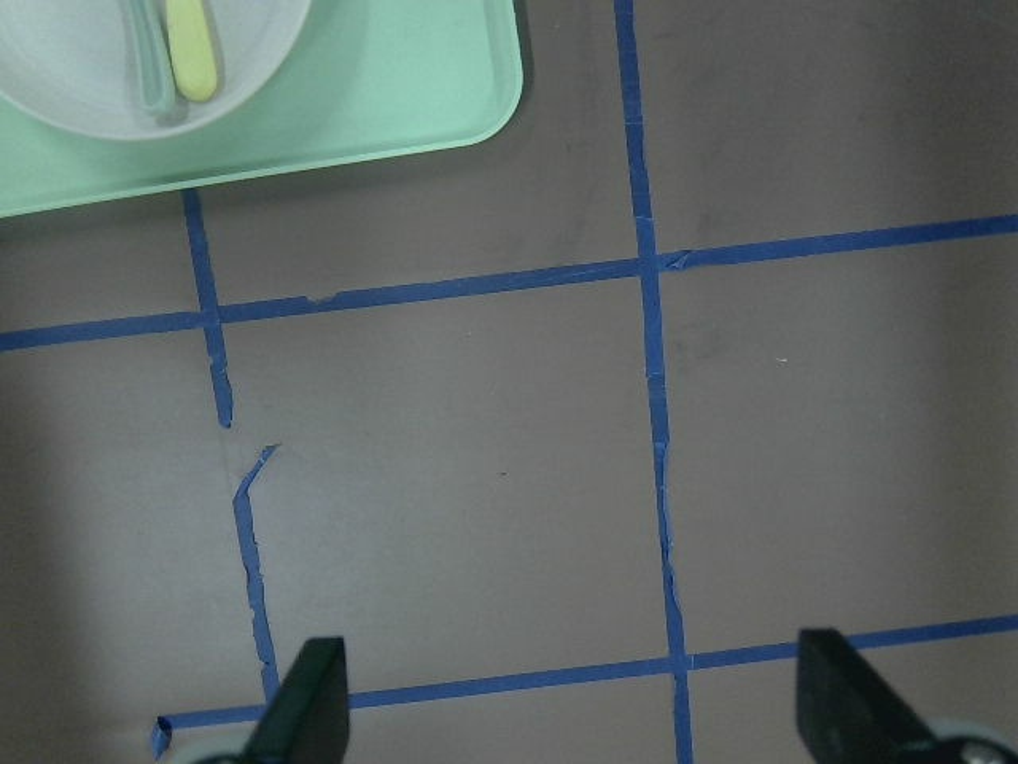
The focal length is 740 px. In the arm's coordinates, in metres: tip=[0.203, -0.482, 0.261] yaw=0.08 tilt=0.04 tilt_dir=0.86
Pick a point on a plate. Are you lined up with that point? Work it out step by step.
Plate: pixel (69, 70)
Spot straight below the gripper: (525, 450)
Gap right in the picture ≈ -0.236 m
Gap up in the picture ≈ 0.211 m
Picture right, in the arm's axes = (cos(yaw), sin(yaw)) = (cos(0.08), sin(0.08)) = (0.997, 0.080)
Picture up, in the arm's axes = (-sin(yaw), cos(yaw)) = (-0.080, 0.997)
Move = gap right × picture right + gap up × picture up = -0.236 × (0.997, 0.080) + 0.211 × (-0.080, 0.997) = (-0.252, 0.191) m
Goal = tip + move = (0.203, -0.482) + (-0.252, 0.191) = (-0.049, -0.291) m
Distance to move = √((-0.252)² + 0.191²) = 0.316 m
Lined up (within 0.02 m)? 0.316 ≥ 0.02, so no
